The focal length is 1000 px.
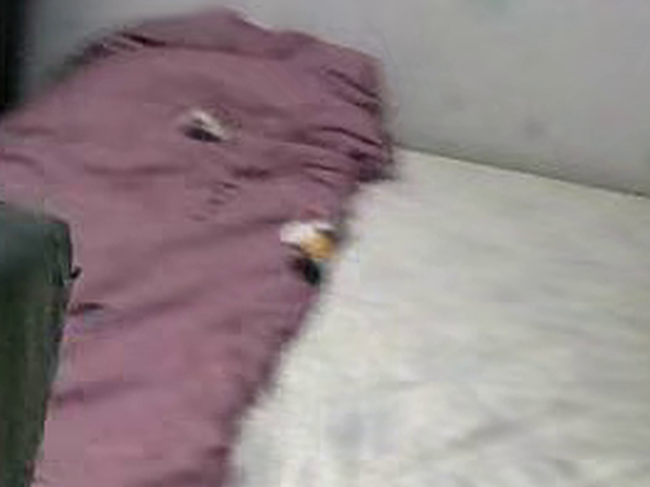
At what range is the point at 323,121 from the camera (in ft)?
4.075

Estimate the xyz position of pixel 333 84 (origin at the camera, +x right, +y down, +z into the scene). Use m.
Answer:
(0.012, -0.207, 1.296)

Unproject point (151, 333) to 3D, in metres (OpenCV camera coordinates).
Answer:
(-0.143, 0.073, 0.834)

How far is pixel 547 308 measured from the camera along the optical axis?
101.8 centimetres

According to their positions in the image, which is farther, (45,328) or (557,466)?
(557,466)

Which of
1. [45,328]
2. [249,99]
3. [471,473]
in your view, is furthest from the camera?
[249,99]

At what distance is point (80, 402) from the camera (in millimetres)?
745

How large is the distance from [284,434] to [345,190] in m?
0.442

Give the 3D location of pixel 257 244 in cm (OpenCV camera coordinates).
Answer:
(-6.7, 0.0, 100.2)

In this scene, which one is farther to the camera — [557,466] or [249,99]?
[249,99]

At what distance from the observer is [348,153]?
1223mm

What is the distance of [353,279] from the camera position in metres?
1.016

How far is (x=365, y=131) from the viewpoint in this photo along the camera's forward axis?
4.136 feet

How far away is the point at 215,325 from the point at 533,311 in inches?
13.21

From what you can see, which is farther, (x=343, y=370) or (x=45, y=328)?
(x=343, y=370)

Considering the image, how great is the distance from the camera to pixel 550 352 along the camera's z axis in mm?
939

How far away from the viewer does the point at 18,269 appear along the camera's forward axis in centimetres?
8.6

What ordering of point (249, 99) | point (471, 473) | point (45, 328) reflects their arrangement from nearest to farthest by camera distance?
point (45, 328) < point (471, 473) < point (249, 99)

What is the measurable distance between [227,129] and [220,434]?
541 mm

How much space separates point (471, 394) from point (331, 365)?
122 millimetres

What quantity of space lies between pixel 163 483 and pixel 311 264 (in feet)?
1.183

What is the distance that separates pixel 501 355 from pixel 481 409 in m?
0.096

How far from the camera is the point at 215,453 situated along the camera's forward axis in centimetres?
72.1
